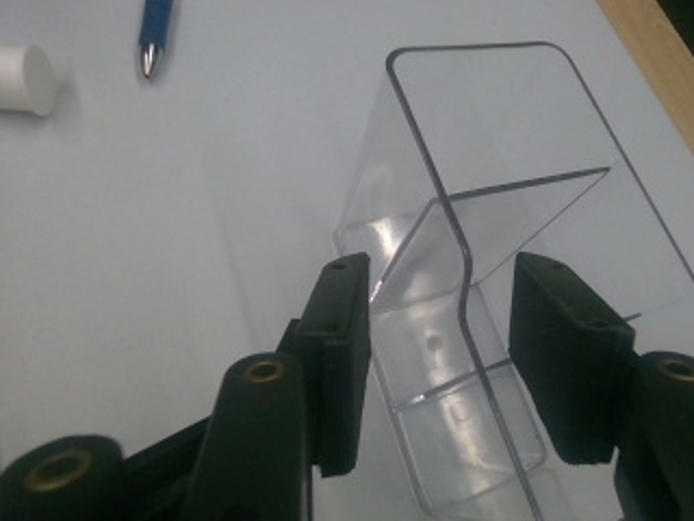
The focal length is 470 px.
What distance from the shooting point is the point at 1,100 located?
19.5cm

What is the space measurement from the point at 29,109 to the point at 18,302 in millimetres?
79

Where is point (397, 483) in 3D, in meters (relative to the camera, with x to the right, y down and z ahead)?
(0.020, 0.084, 0.177)

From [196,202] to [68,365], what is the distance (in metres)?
0.077

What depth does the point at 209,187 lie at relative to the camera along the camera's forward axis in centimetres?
21.1

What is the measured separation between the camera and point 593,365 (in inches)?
2.73

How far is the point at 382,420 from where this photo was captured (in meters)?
0.185

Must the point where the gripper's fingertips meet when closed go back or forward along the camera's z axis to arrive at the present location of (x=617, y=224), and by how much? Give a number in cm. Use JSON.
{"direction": "forward", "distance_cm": 2.4}

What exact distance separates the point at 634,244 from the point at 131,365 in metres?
0.174

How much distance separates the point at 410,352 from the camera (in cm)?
19.7

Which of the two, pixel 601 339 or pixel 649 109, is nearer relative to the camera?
pixel 601 339

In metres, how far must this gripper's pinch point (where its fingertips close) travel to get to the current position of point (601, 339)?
0.048

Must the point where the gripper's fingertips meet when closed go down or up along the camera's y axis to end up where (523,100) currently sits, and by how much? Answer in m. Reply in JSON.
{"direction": "up", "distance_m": 0.060}

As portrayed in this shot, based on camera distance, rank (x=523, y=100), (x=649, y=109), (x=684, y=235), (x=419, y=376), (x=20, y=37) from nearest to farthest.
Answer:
(x=523, y=100) → (x=419, y=376) → (x=20, y=37) → (x=684, y=235) → (x=649, y=109)

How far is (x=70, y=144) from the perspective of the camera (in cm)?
20.7

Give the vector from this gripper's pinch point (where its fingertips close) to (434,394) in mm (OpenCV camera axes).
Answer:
(17, 49, 82)

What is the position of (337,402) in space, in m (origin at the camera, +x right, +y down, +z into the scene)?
(-0.001, 0.022, 0.074)

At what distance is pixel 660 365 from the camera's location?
6.4 centimetres

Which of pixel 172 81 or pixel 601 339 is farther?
pixel 172 81

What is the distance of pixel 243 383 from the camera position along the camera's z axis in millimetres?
66

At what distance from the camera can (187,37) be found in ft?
0.792

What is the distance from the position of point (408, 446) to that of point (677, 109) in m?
0.317

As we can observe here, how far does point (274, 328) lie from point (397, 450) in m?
0.068

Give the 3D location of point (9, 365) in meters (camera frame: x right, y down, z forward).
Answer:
(-0.114, 0.036, 0.170)

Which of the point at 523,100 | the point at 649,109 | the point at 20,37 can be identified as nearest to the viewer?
the point at 523,100

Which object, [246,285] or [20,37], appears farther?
[20,37]

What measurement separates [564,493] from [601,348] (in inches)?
6.00
